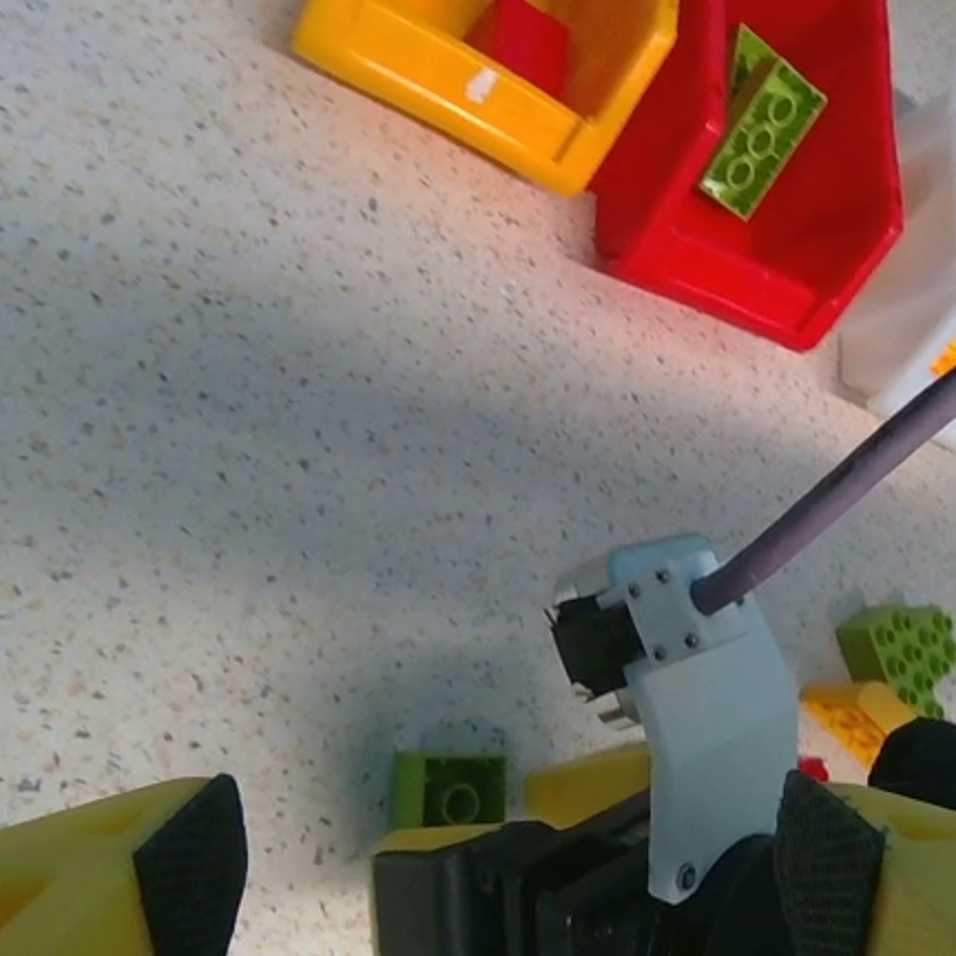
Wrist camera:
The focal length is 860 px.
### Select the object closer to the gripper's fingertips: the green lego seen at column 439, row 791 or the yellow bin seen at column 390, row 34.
the green lego

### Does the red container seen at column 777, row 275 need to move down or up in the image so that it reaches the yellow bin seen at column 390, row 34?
up

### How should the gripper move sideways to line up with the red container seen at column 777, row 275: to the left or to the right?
right

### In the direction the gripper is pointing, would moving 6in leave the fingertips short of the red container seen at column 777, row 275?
yes

